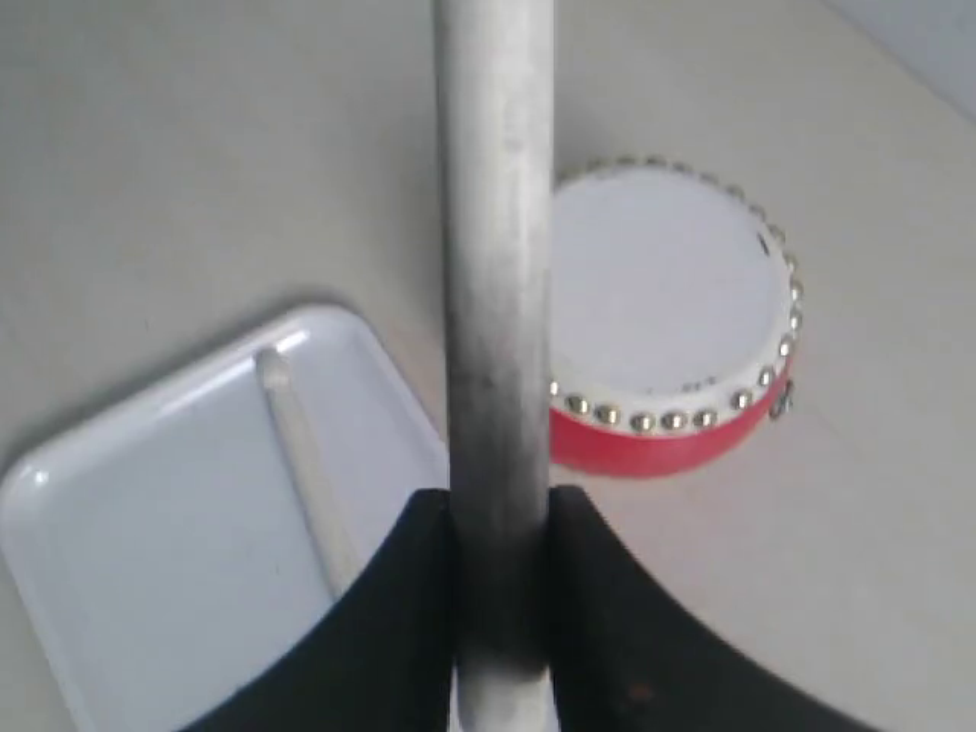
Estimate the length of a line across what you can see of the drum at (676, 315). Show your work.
Physical size ~ 11.9 cm
Opposite edges: (674, 472), (679, 164)
Size in the image = sqrt((679 - 674)**2 + (472 - 164)**2) = 308 px
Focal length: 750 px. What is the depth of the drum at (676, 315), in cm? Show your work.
Depth = focal length * physical size / size in the image = 750 * 11.9 / 308 = 29.0 cm
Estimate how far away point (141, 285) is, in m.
0.398
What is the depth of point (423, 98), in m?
0.442
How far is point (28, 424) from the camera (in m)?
0.372
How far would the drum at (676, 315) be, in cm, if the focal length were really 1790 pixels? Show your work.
Depth = focal length * physical size / size in the image = 1790 * 11.9 / 308 = 69.2 cm
